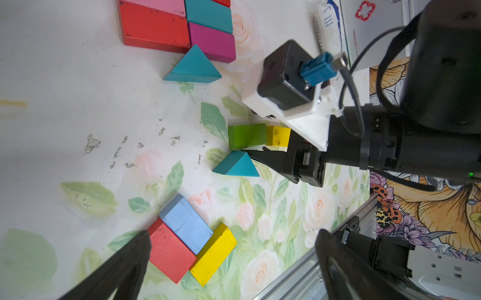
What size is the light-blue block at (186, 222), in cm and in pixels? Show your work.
Real size ≈ 6.3 cm
Edge pixels: (168, 204), (206, 243)
Size in the image = √((206 − 168)² + (243 − 204)²) = 54 px
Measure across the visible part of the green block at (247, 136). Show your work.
Real size ≈ 2.9 cm
Edge pixels: (246, 124), (248, 146)
Size in the image = √((248 − 246)² + (146 − 124)²) = 22 px
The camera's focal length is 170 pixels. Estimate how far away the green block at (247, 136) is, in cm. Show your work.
Depth = focal length × real size / size in the image = 170 × 2.9 / 22 = 22.4 cm
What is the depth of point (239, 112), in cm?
24.1
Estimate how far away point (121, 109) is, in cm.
15.7
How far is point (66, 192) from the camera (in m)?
0.136
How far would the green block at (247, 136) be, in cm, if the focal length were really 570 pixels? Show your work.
Depth = focal length × real size / size in the image = 570 × 2.9 / 22 = 75.1 cm
